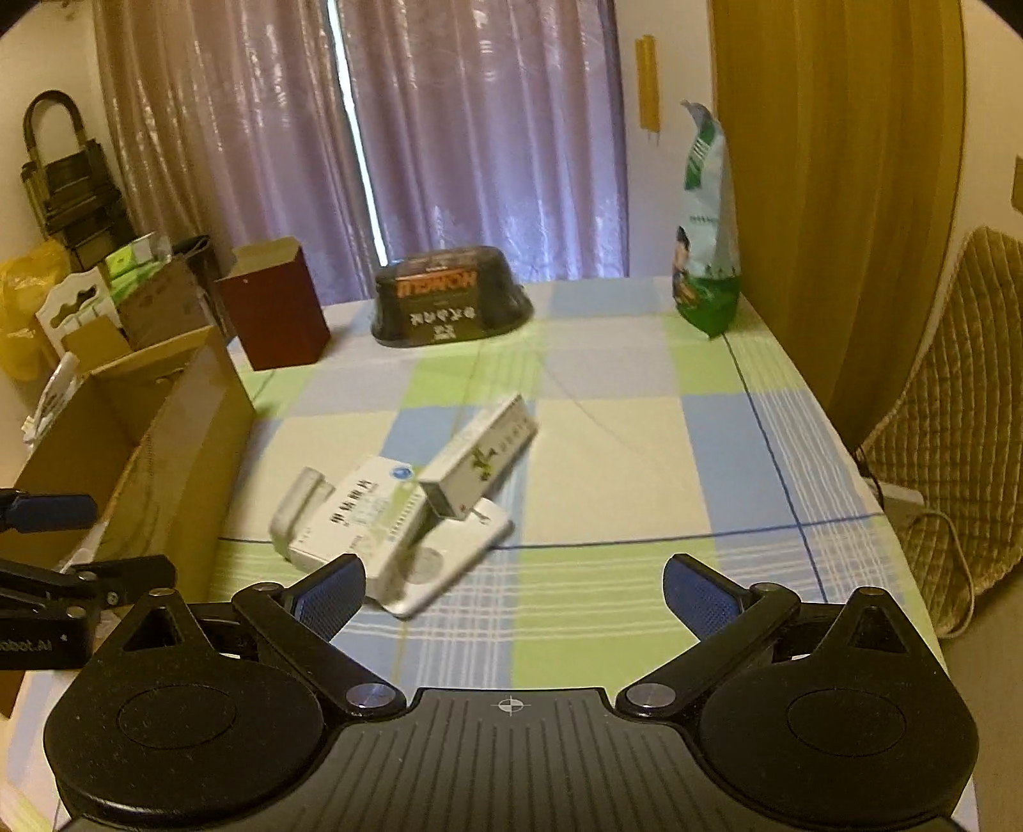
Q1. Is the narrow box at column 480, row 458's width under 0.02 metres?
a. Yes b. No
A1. b

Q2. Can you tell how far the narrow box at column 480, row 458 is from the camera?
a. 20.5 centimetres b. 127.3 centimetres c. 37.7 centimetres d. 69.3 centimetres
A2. c

